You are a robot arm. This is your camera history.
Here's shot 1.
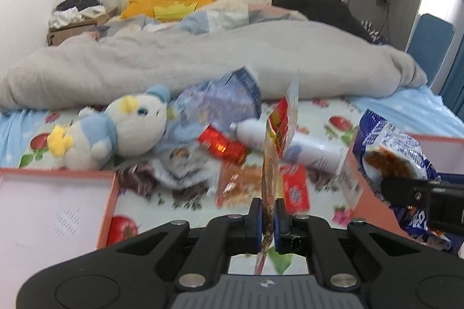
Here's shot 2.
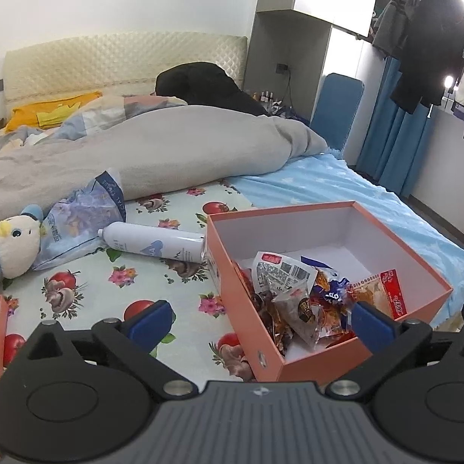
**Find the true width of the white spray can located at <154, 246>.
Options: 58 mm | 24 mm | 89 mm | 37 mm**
58 mm

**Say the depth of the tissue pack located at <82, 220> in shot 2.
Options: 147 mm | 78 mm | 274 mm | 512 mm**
512 mm

